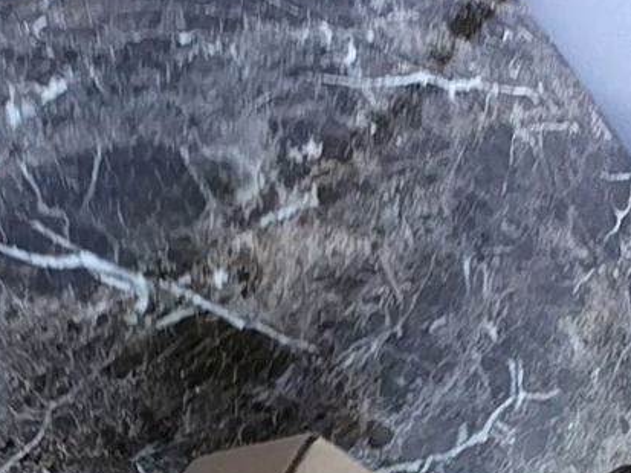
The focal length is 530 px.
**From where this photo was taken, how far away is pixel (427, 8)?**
Pixel (427, 8) sits about 473 millimetres away.

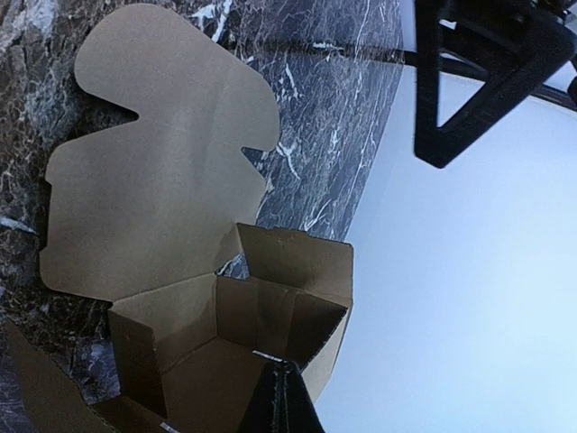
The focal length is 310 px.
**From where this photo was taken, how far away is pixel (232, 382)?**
Pixel (232, 382) sits about 199 millimetres away.

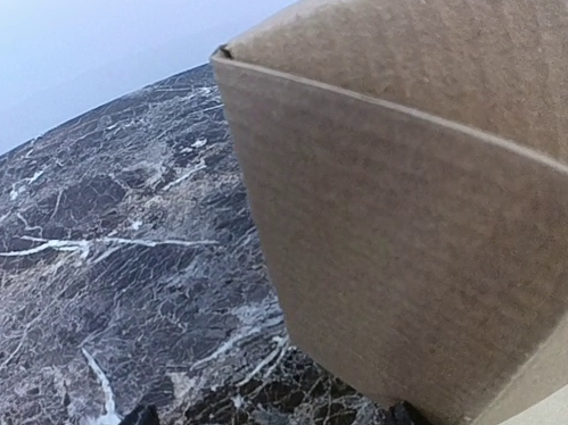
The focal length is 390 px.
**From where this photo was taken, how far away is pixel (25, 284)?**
Pixel (25, 284) sits about 218 millimetres away.

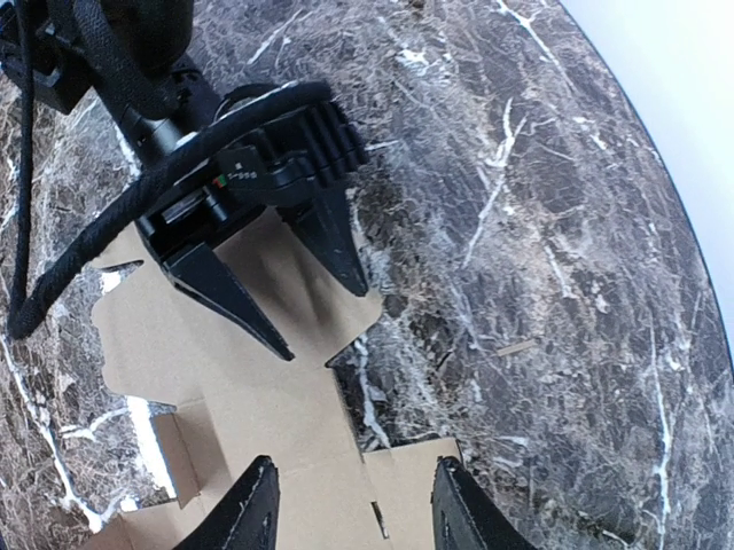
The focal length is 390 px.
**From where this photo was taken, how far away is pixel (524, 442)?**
Pixel (524, 442) sits about 245 millimetres away.

